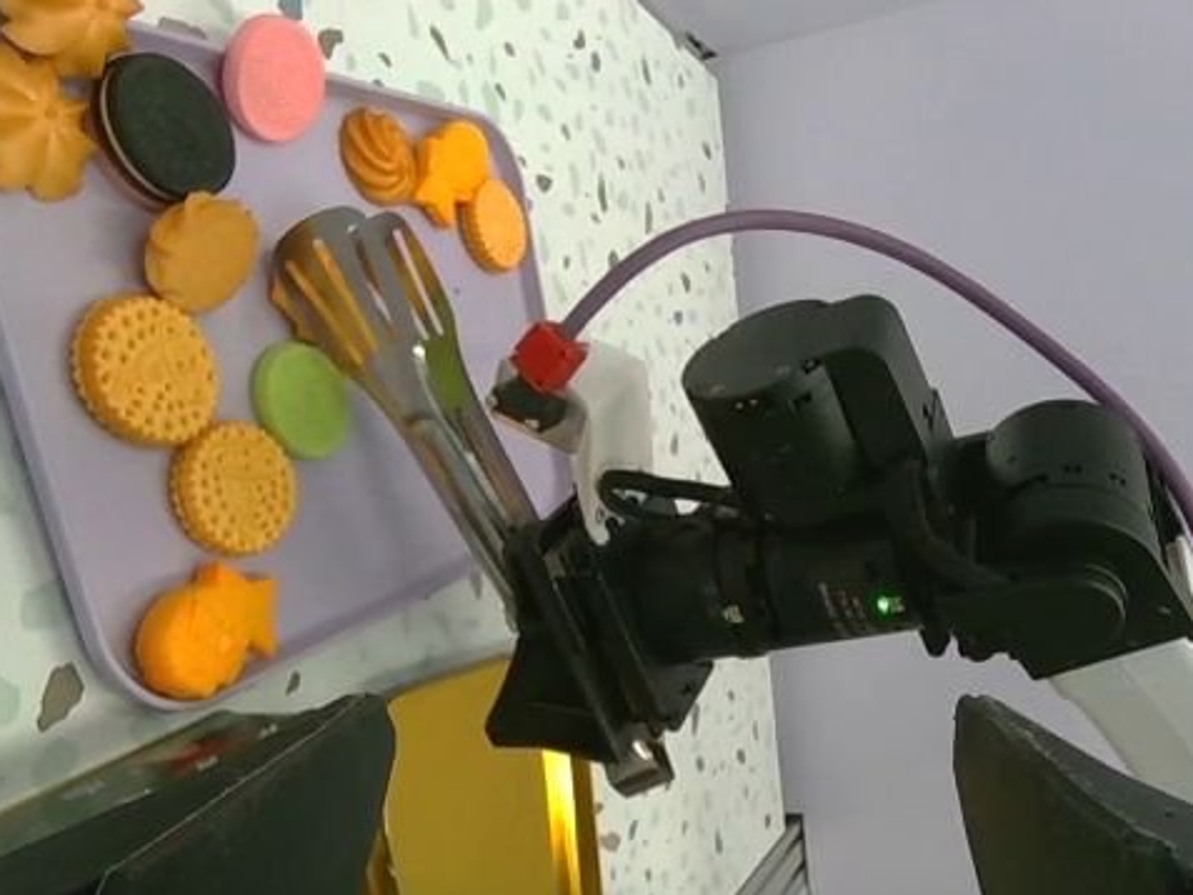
Left/right direction to push the orange cookie at (146,378) to the purple tray at (368,546): right.
the on-screen vertical direction for getting the orange cookie at (146,378) to the purple tray at (368,546) is down
